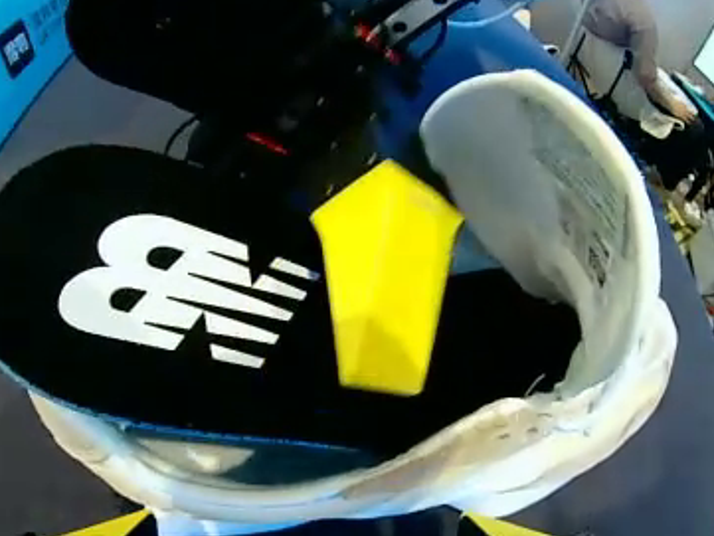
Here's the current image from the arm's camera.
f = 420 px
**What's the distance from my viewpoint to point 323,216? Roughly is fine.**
Roughly 8 cm

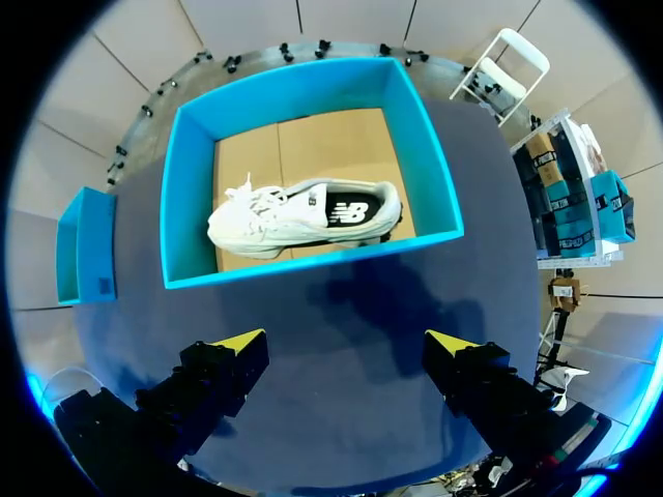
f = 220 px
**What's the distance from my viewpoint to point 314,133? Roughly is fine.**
Roughly 36 cm

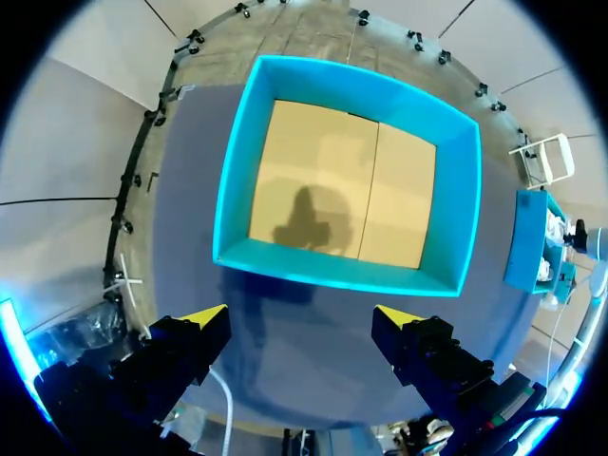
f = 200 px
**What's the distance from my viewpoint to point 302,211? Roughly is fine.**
Roughly 36 cm

